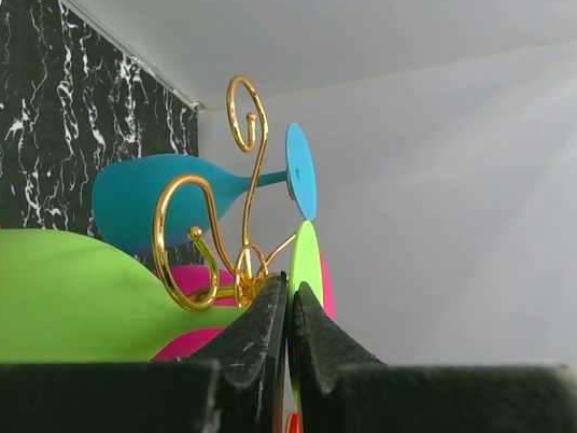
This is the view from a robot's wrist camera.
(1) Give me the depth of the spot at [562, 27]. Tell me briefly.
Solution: Looks like 78.8 cm.
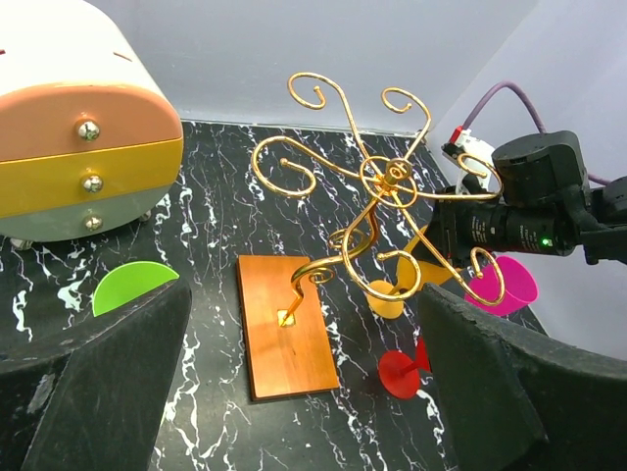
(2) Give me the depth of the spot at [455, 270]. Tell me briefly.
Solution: Looks like 46.6 cm.
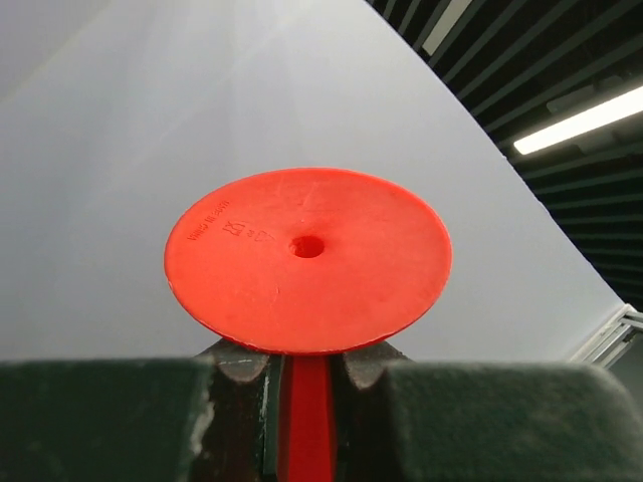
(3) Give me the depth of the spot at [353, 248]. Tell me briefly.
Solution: Looks like 10.4 cm.
